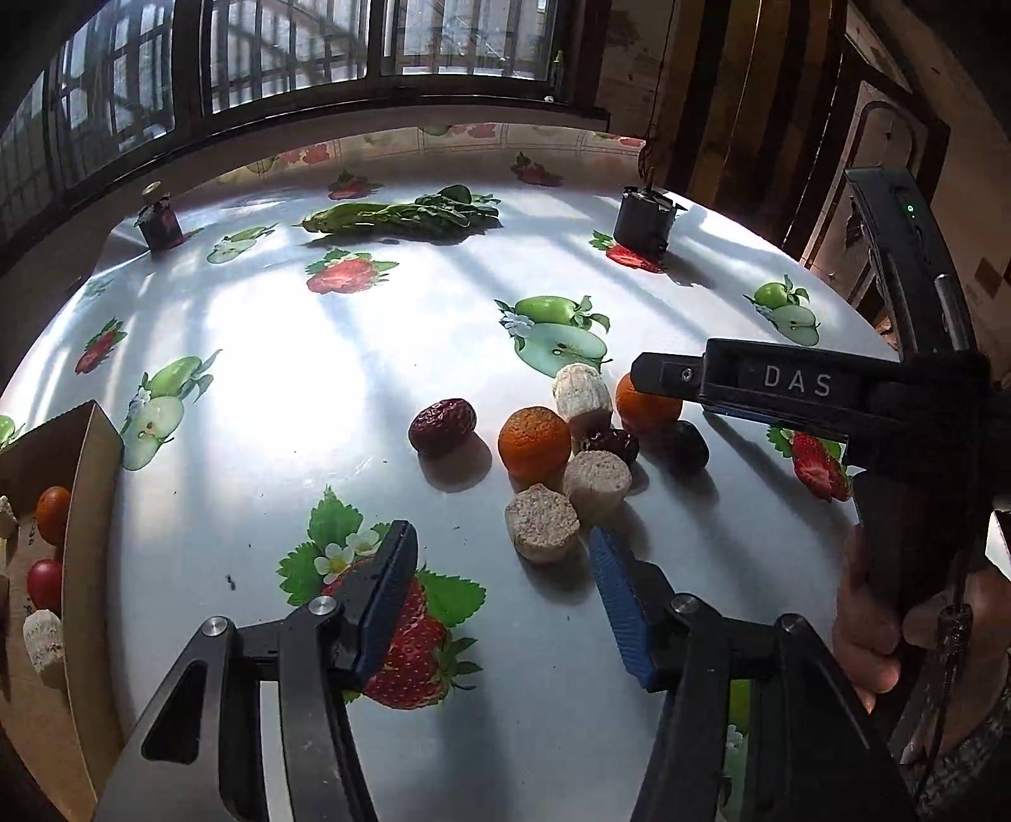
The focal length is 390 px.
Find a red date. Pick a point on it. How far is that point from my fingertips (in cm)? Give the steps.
Where the fingertips would meet: at (503, 527), depth ≈ 13.1 cm
Red date: at (441, 425), depth ≈ 16.3 cm
Forward = object depth − fingertip depth = 16.3 − 13.1 = 3.2 cm
Right of the fingertips ≈ -2.6 cm
Down from the fingertips ≈ -3.5 cm
Total distance = √(forward² + right² + down²) = √(3.2² + (-2.6)² + (-3.5)²) = 5.4 cm
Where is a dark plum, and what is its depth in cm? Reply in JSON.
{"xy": [687, 444], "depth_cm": 16.8}
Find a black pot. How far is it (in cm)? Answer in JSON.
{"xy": [645, 219], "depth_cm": 32.4}
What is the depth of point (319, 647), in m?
0.061
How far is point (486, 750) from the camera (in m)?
0.097
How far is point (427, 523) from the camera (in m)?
0.152
